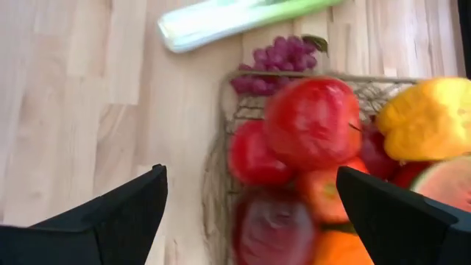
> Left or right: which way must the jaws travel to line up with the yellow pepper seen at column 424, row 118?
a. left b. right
b. right
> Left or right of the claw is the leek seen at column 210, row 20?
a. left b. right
a. left
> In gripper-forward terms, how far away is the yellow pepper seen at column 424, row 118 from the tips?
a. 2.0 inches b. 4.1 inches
b. 4.1 inches
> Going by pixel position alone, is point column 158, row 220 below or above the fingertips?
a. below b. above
a. below
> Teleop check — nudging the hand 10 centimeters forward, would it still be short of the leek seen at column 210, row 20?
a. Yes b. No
a. Yes
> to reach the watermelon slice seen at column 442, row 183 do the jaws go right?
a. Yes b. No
a. Yes
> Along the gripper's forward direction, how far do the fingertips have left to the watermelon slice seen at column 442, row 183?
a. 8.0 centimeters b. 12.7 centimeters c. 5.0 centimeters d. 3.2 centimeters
a. 8.0 centimeters
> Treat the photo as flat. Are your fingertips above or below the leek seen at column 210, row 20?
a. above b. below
b. below
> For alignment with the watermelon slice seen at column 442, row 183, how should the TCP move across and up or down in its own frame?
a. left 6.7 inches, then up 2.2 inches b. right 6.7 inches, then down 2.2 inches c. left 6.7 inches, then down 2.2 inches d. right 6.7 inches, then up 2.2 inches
b. right 6.7 inches, then down 2.2 inches
